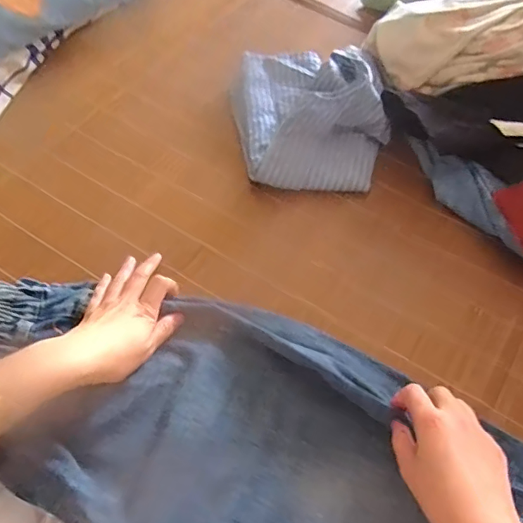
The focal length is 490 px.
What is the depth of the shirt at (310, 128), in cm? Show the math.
Endpoints: (233, 118), (387, 118)
Real size ≈ 19.6 cm
Size in pixels = 387 - 233 = 154 px
Distance = focal length * real size / size in pixels = 490 * 19.6 / 154 = 62.4 cm
